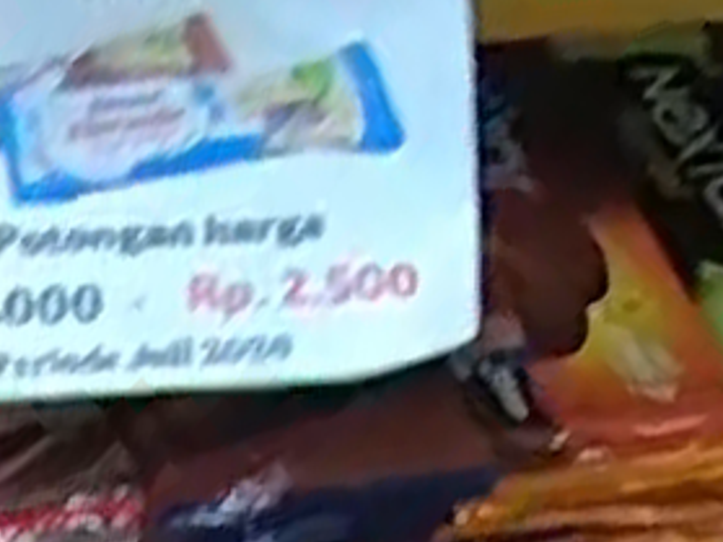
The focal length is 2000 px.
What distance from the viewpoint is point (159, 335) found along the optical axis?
0.912ft

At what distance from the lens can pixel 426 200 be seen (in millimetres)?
283

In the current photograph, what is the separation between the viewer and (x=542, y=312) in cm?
42.4

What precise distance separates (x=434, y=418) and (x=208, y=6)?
0.414 ft

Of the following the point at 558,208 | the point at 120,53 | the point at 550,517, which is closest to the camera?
the point at 120,53

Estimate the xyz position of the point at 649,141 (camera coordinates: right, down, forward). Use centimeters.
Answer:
(7.4, -3.4, 52.2)

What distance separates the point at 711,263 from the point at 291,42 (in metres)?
0.228

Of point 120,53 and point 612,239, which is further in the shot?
point 612,239

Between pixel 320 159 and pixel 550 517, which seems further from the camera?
pixel 550 517

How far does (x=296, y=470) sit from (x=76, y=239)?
117 mm

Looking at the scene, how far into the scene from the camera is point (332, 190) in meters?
0.281

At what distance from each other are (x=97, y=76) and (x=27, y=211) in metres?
0.021

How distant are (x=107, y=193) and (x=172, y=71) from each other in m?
0.019

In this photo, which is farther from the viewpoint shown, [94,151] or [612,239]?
[612,239]

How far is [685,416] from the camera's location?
0.401 meters

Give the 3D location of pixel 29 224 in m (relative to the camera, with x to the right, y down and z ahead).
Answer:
(-0.046, -0.006, 0.275)

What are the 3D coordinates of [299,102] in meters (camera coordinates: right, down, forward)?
(-0.009, -0.024, 0.280)

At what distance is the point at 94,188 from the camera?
0.903 ft

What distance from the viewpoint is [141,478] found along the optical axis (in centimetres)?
38.0

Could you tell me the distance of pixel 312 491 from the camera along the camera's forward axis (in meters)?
0.385

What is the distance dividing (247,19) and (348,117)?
0.020 meters

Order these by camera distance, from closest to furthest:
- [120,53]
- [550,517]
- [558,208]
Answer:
[120,53], [550,517], [558,208]

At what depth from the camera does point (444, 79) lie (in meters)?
0.282
